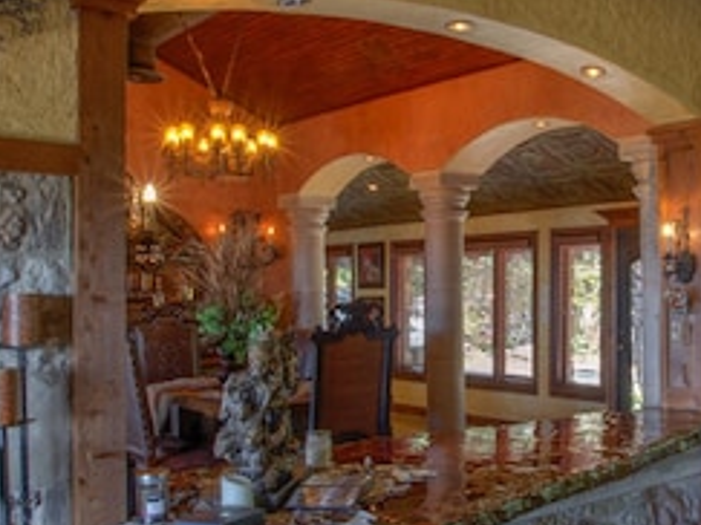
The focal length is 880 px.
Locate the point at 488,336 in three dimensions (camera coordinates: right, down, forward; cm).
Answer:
(154, 80, 953)

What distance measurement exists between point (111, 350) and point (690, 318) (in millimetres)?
2895

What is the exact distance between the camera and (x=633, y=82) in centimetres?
407

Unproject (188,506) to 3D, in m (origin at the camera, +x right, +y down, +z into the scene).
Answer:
(-0.41, 0.66, 2.53)

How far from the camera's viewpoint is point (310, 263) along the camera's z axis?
7857mm

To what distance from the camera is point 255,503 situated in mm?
2359

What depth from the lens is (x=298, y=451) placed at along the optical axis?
297 cm

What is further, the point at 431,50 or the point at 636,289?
the point at 636,289

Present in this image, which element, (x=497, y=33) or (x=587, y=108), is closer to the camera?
(x=497, y=33)

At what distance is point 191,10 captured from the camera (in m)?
3.07

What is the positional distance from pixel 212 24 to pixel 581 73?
134 inches

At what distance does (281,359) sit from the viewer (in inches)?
95.3

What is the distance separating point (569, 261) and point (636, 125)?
13.2 ft

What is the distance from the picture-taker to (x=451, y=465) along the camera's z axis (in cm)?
299

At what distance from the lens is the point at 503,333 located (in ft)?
30.7

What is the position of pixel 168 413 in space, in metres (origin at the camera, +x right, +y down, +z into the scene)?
(-0.97, 0.87, 5.36)

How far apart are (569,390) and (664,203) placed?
4.37 m

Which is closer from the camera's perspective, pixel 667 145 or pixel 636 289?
pixel 667 145

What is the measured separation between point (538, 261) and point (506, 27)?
5.54 m

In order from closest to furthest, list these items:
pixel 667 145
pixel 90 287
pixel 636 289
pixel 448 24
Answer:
pixel 90 287, pixel 448 24, pixel 667 145, pixel 636 289

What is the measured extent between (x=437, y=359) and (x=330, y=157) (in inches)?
81.9

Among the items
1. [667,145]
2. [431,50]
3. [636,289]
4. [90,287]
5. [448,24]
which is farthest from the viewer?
[636,289]

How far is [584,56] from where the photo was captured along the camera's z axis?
384cm
